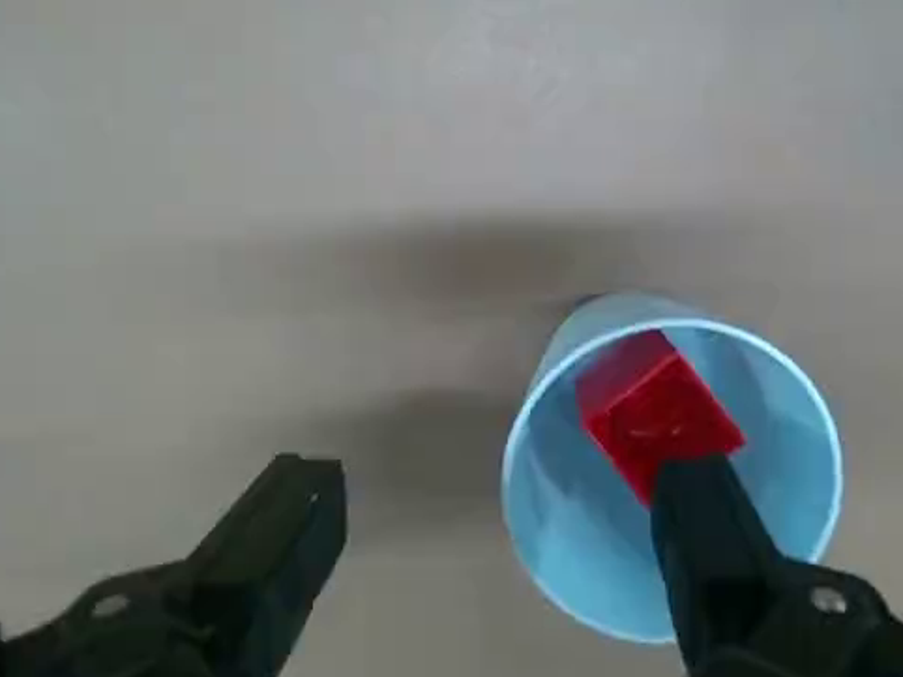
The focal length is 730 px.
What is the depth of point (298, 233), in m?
0.23
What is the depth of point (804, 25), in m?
0.23
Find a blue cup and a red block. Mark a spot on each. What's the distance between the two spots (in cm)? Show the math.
Blue cup: at (576, 524), depth: about 19.2 cm
Red block: at (647, 407), depth: about 18.5 cm
Difference in the image plane: about 3.7 cm
Depth difference = 19.2 - 18.5 = 0.7 cm
Total distance = sqrt(difference in the image plane^2 + depth difference^2) = sqrt(3.7^2 + 0.7^2) = 3.8 cm
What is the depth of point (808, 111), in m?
0.23
